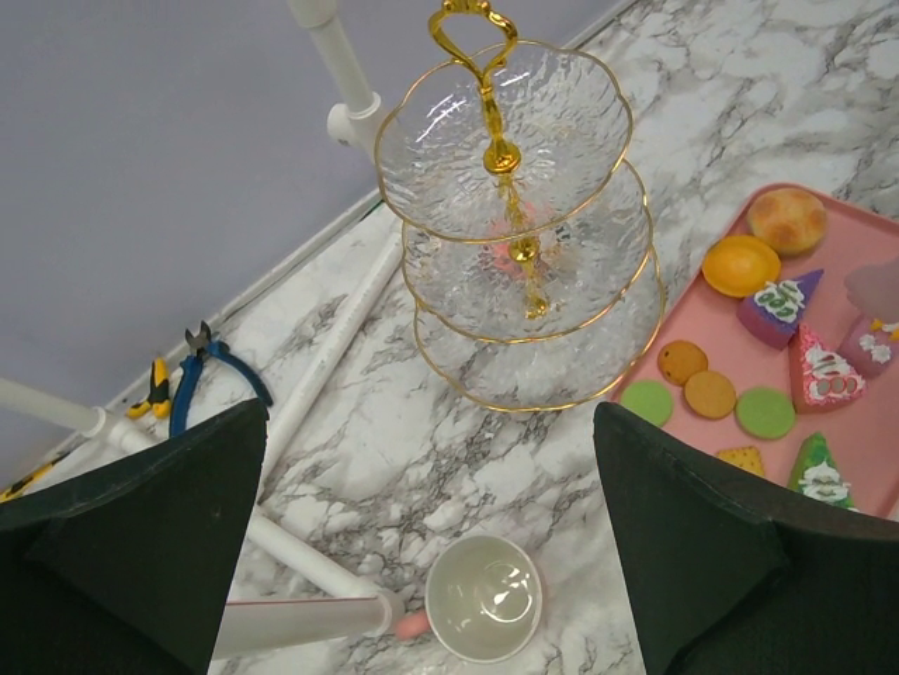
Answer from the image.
Q1. How far apart are the jaw tips and the small cake at pixel (825,383) (cm)? Use a full sentence.
A1. Distance from the claw tips to the small cake at pixel (825,383) is estimated at 41.1cm.

